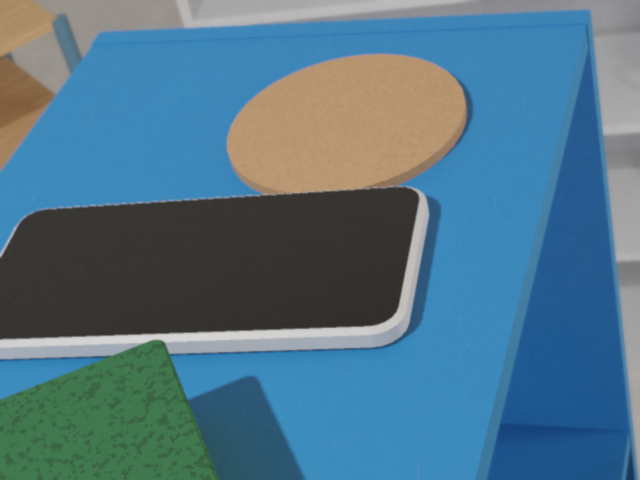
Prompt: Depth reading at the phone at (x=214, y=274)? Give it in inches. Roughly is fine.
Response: 17 inches.

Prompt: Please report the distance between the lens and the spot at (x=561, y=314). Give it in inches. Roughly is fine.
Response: 24 inches.

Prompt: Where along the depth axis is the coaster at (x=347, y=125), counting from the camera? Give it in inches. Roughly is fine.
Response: 19 inches.

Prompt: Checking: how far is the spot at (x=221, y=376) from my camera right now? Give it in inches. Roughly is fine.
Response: 16 inches.

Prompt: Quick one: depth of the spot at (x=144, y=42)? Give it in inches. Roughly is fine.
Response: 23 inches.

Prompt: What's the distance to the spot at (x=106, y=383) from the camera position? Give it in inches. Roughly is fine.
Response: 14 inches.

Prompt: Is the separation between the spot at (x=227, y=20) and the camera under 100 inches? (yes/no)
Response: Yes.

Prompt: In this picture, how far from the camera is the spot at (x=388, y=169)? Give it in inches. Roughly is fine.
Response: 18 inches.

